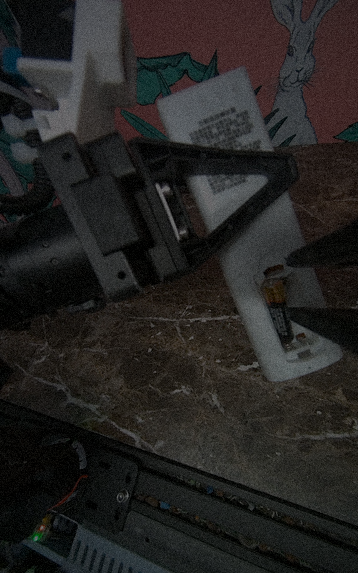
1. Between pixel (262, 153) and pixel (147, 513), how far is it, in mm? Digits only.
385
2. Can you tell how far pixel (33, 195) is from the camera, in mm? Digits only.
112
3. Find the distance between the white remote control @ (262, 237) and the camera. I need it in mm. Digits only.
117
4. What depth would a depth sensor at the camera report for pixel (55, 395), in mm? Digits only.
337
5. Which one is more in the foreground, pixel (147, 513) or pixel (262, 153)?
pixel (262, 153)
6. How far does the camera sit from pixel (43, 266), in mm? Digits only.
102
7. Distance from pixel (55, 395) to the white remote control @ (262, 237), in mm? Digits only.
391
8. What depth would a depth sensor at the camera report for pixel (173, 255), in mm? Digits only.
97
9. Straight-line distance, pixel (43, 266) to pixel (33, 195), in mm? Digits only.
44
